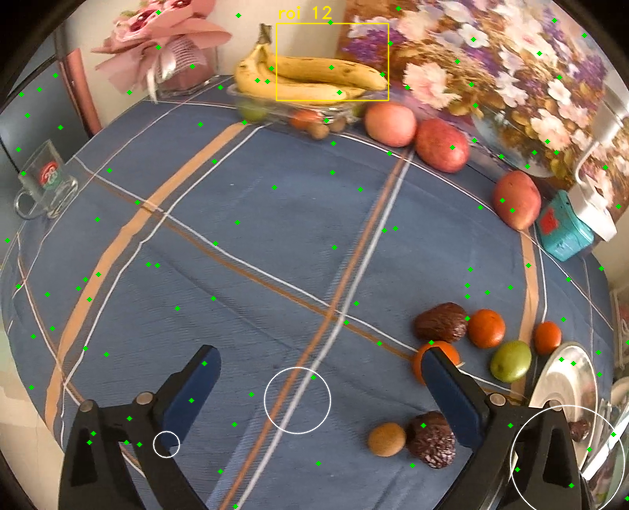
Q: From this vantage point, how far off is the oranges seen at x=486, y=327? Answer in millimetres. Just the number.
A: 164
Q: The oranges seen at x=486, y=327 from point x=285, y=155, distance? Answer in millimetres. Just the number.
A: 275
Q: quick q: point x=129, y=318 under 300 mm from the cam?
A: yep
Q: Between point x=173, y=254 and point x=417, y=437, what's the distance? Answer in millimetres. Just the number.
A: 246
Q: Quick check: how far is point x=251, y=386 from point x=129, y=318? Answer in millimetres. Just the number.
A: 125
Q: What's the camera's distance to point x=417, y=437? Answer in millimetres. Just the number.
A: 125
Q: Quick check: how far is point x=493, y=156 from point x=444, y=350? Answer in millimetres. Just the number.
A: 321
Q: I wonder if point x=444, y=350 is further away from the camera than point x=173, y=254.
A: nope
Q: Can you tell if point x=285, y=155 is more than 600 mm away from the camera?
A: nope
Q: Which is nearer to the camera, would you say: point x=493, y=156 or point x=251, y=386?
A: point x=251, y=386
